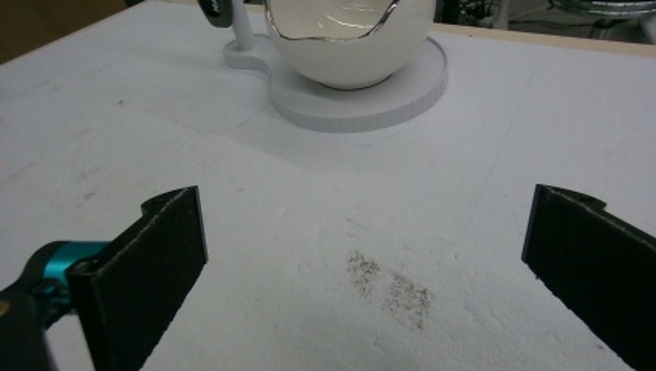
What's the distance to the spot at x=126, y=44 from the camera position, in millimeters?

Roughly 490 mm.

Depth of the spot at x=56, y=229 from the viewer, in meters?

The camera is 0.244 m from the spot at x=56, y=229.

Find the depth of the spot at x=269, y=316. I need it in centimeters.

17.7 cm.

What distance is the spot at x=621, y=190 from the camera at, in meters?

It's 0.194 m away.

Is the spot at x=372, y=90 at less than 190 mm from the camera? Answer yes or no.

No.

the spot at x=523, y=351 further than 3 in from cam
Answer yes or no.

Yes.

